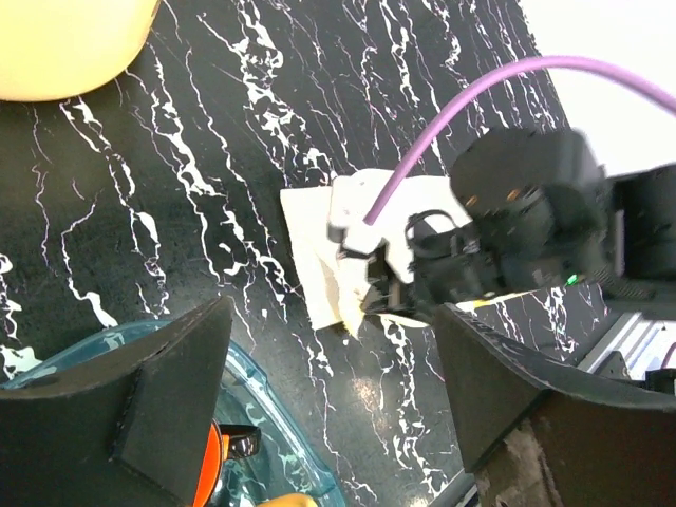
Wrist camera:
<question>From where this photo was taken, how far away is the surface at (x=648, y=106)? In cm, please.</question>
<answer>~70.9 centimeters</answer>
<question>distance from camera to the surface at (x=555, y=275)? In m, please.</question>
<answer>~0.255 meters</answer>
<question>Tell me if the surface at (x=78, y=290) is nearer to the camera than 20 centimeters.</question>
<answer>Nope</answer>
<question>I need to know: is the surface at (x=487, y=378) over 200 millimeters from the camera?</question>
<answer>Nope</answer>
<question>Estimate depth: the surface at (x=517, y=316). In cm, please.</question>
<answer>~56.7 centimeters</answer>
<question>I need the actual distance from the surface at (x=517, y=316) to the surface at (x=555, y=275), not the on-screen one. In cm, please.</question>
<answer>~33.9 centimeters</answer>
